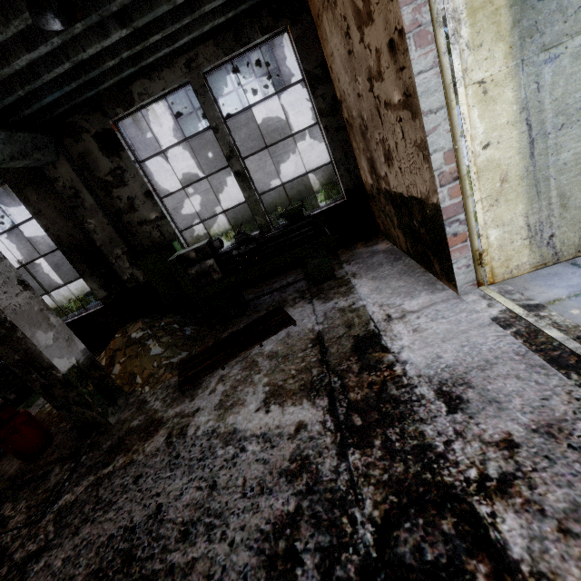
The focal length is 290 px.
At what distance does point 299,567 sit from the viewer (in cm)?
192

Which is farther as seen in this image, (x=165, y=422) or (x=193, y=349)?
(x=193, y=349)

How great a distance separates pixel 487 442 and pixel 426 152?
8.82 feet

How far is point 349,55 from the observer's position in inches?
158

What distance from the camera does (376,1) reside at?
9.18 ft

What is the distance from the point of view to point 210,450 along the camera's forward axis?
311 cm

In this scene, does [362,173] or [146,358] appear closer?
[146,358]

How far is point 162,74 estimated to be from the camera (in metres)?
5.25

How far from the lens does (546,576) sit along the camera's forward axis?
4.85ft

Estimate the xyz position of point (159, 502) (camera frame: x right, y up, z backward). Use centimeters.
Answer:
(-127, -205, -281)

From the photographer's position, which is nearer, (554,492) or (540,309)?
(554,492)

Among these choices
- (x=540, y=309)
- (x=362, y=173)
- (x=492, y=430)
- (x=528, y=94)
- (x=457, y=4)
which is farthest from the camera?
(x=362, y=173)

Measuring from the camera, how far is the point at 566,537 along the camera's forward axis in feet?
5.12

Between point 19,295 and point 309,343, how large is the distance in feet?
12.6

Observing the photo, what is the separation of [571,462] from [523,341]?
113 centimetres

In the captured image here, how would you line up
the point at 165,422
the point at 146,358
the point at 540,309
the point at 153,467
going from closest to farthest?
1. the point at 540,309
2. the point at 153,467
3. the point at 165,422
4. the point at 146,358

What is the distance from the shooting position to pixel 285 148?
48.5ft

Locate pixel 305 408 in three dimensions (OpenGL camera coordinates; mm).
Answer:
(158, -1251, -3066)

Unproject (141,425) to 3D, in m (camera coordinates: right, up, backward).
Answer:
(-2.06, -1.86, -4.01)

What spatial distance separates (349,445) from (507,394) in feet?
4.41

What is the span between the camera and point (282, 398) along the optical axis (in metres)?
3.34

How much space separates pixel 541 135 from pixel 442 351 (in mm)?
2303

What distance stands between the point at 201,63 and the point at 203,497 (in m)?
6.53
